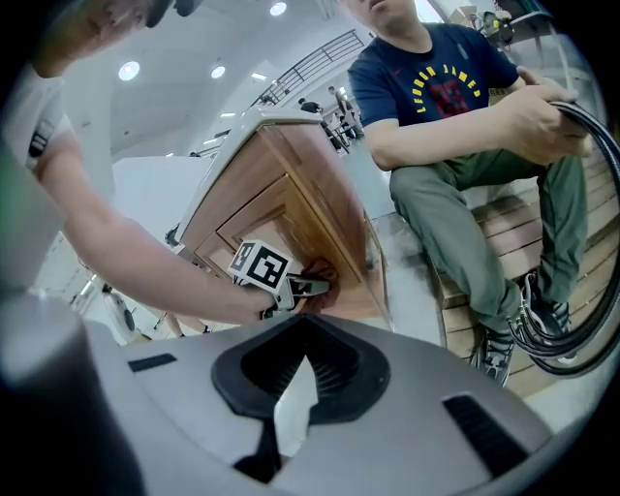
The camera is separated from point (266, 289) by 21.7cm.
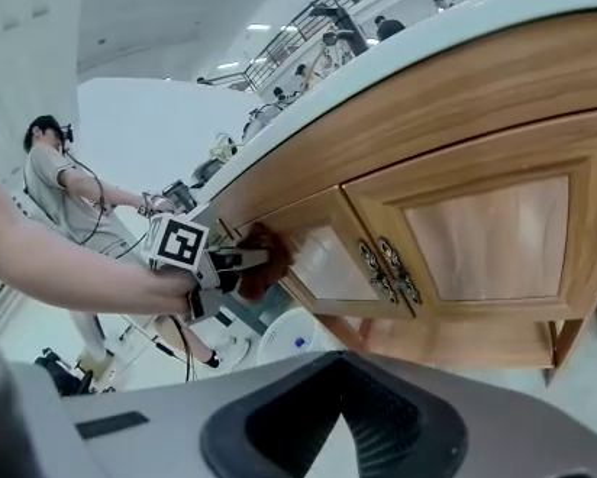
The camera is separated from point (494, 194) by 14.3cm.
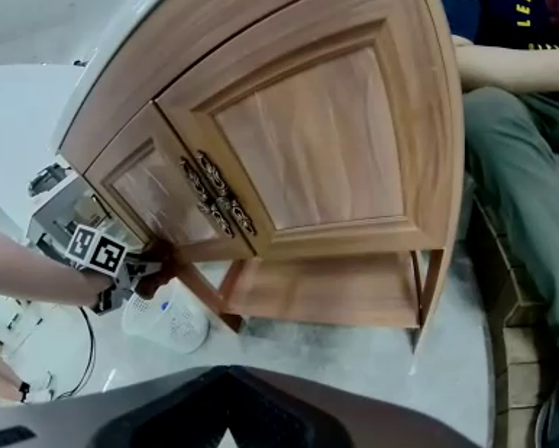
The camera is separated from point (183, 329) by 64.0cm.
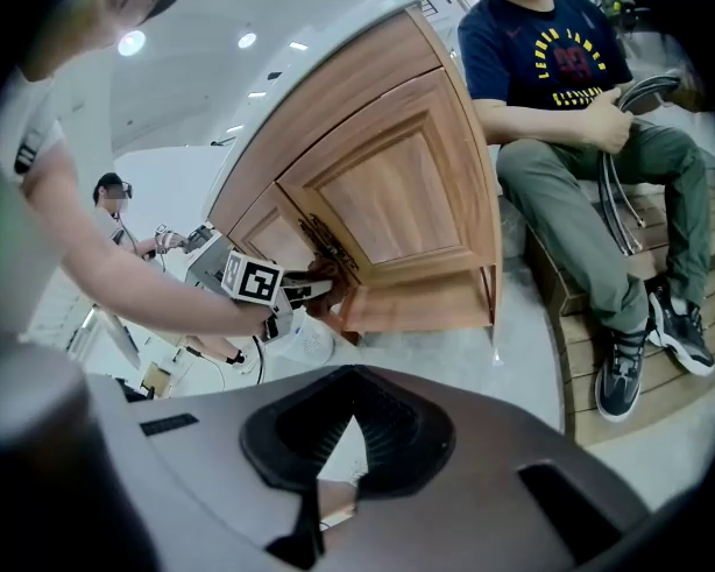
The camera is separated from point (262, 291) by 25.1cm.
